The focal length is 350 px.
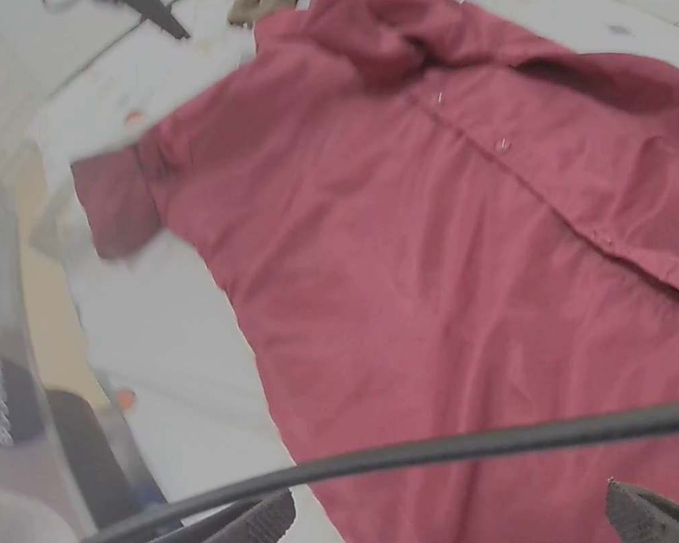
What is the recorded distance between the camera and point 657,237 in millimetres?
173

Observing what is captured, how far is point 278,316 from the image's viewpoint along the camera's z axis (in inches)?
9.20

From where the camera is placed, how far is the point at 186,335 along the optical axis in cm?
26.8

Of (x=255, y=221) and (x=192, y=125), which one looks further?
(x=192, y=125)

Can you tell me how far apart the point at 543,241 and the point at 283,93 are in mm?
321

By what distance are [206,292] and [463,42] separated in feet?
1.115

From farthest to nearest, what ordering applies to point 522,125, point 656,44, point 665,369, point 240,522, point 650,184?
point 656,44, point 522,125, point 650,184, point 665,369, point 240,522

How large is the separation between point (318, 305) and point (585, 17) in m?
0.532

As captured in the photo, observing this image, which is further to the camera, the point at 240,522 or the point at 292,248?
the point at 292,248

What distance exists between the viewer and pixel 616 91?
0.246m

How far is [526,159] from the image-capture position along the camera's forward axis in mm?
241

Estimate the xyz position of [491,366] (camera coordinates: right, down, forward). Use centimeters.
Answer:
(7.9, 5.0, 16.9)

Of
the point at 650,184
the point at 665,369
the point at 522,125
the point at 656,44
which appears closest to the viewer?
the point at 665,369

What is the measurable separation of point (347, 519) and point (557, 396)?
128 millimetres

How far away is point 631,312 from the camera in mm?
156

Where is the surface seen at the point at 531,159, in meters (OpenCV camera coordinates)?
(0.141, -0.091, 0.240)

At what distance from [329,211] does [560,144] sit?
0.192 meters

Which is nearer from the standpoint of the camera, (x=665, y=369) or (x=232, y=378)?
(x=665, y=369)

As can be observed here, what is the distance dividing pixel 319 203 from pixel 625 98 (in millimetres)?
297

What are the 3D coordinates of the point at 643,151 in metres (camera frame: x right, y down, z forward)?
(0.237, -0.111, 0.213)

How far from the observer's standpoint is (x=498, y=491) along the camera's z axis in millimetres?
135

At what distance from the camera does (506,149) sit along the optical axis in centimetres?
25.1

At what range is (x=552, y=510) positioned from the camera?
0.122m
